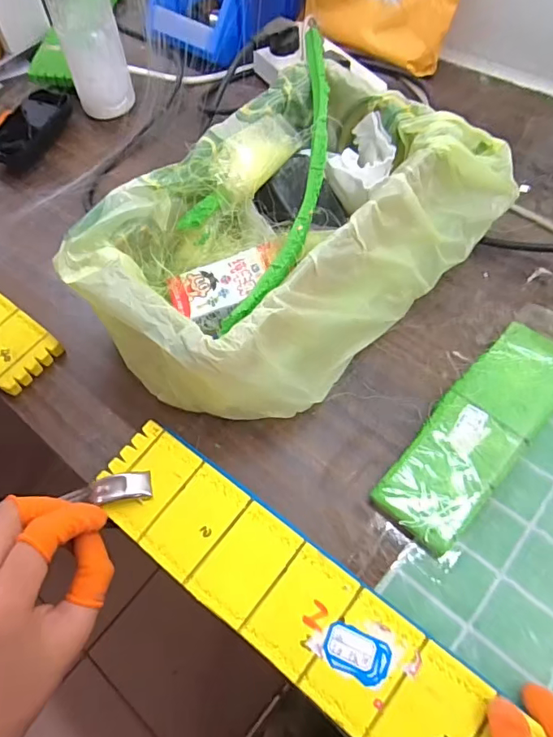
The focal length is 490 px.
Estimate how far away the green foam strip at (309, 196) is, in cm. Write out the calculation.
Endpoints: (315, 26), (226, 334)
Real size: about 22.0 cm
Apparent size = sqrt((315 - 226)^2 + (334 - 26)^2) = 321 px
Distance = focal length * real size / apparent size = 490 * 22.0 / 321 = 33.6 cm
